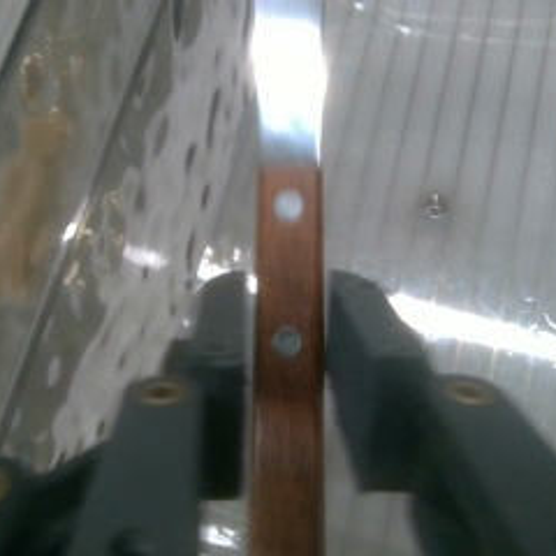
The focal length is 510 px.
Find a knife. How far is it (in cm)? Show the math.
Pixel: (286, 40)
Opposite edges: (257, 277), (319, 278)
Size in pixels = √((319 - 257)² + (278 - 277)²) = 62 px
Actual size ≈ 1.0 cm
Distance = focal length · actual size / size in pixels = 510 · 1.0 / 62 = 8.2 cm
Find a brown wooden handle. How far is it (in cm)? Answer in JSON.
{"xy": [286, 471], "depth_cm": 8.6}
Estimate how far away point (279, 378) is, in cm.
8.7
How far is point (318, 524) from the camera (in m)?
0.085
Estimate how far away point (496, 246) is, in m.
0.163
